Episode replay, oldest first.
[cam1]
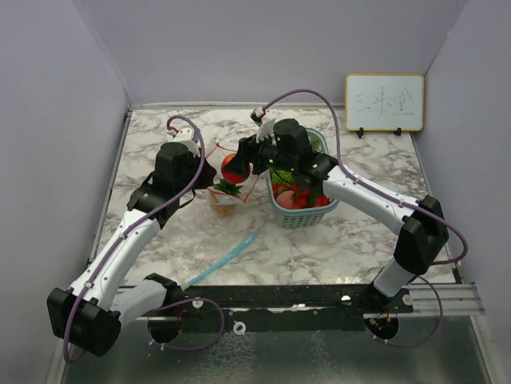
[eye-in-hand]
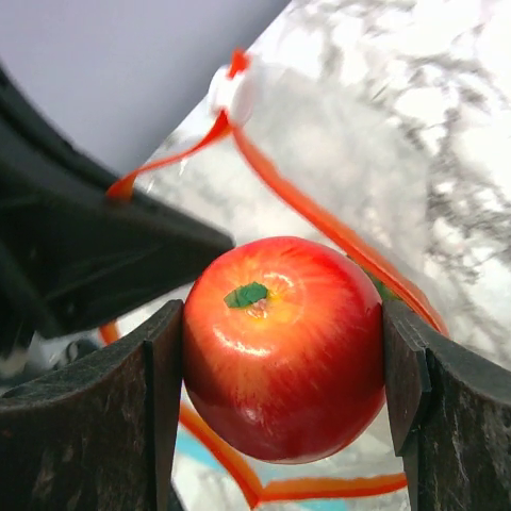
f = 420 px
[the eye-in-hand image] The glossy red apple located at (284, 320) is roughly 6.1cm across.
